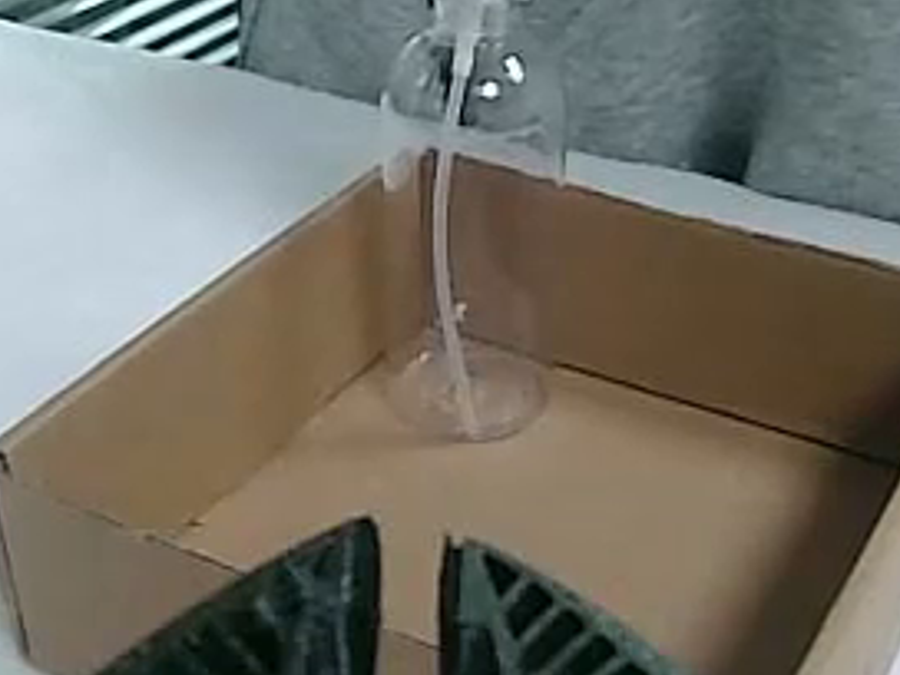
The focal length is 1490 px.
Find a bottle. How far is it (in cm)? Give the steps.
Pixel: (471, 97)
Edge pixels: (382, 110), (564, 110)
Size in pixels = 564 - 382 = 182 px
Physical size ≈ 4.2 cm
Depth = focal length · physical size / size in pixels = 1490 · 4.2 / 182 = 34.4 cm
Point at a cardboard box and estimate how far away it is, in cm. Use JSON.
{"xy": [752, 448], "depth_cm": 37.4}
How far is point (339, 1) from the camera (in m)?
0.550
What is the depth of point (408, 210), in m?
0.365
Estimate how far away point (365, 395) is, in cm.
38.5
